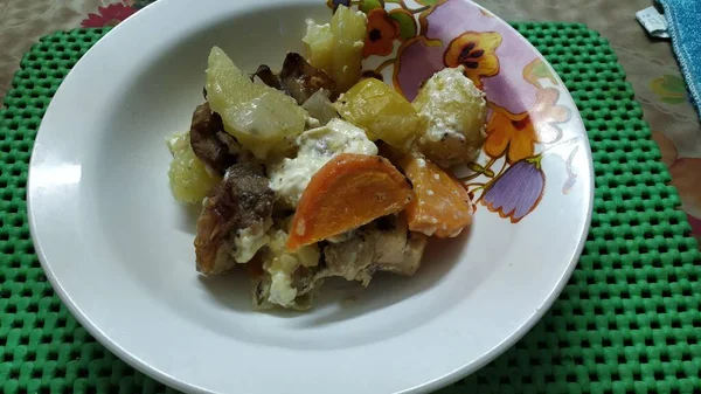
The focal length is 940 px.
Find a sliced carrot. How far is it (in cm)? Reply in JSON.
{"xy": [347, 198], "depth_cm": 36.4}
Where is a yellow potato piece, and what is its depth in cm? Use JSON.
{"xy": [251, 108], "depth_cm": 37.8}
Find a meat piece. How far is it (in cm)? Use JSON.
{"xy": [231, 215], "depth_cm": 37.4}
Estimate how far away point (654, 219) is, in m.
0.42
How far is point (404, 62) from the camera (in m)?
0.45
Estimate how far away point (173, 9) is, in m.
0.44
